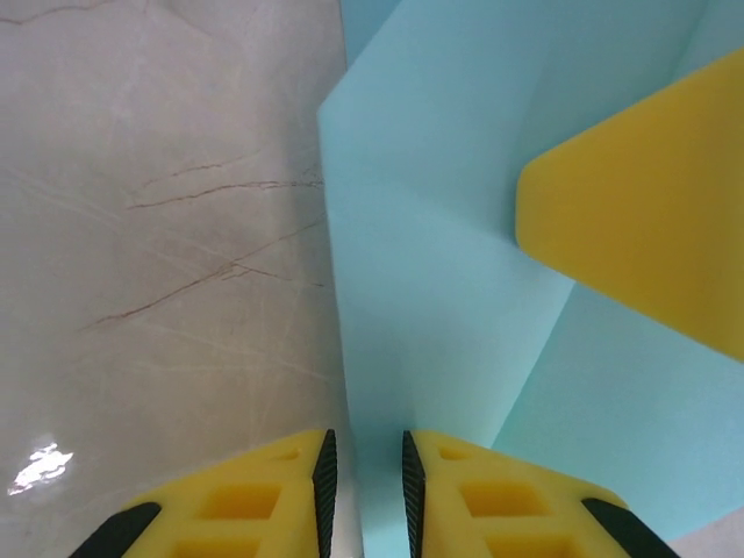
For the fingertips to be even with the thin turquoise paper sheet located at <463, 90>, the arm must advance three centimetres.
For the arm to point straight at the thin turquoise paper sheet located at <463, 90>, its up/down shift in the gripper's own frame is seven centimetres up.
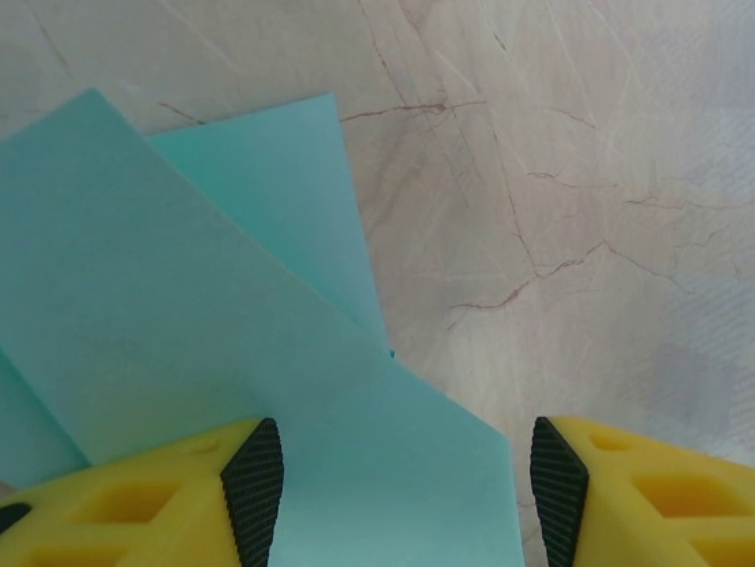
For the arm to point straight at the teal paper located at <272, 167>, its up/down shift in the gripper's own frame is four centimetres up.
